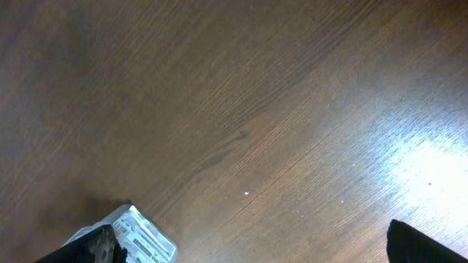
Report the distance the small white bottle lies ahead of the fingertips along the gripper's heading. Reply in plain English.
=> Approximately 0.194 m.
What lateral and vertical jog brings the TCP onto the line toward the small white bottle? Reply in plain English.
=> Approximately 0.126 m to the left and 0.210 m down.
